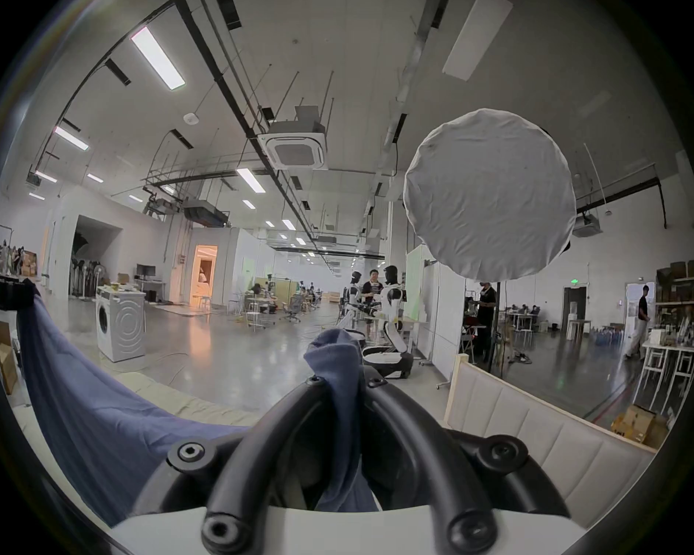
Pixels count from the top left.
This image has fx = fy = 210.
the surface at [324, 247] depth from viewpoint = 8.04 metres
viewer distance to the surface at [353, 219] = 8.28 metres
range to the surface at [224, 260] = 6.55 metres
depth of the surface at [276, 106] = 3.71 metres
